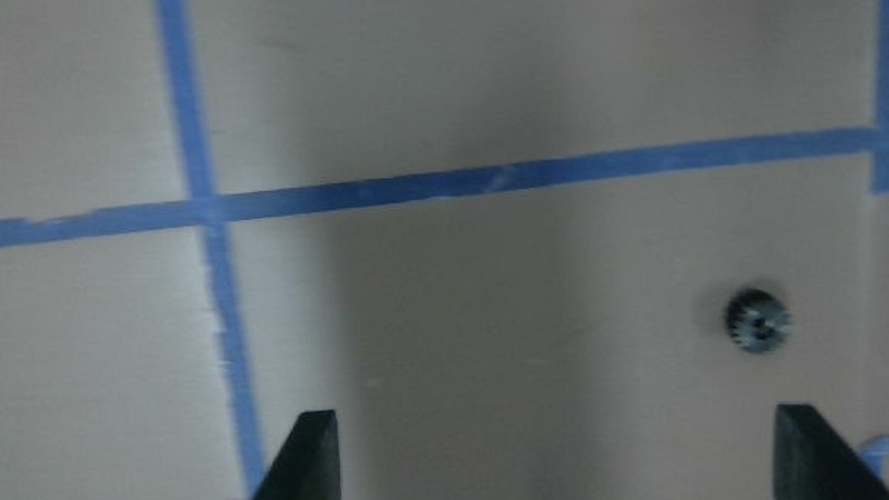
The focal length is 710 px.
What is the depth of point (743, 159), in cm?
25.7
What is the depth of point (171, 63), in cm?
24.4
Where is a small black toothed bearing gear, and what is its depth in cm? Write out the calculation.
Pixel: (757, 317)
Edges: (733, 298), (780, 345)
Size in the image = √((780 − 733)² + (345 − 298)²) = 66 px
Actual size ≈ 2.6 cm
Depth = focal length × actual size / size in the image = 710 × 2.6 / 66 = 28.0 cm
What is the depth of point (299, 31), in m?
0.243
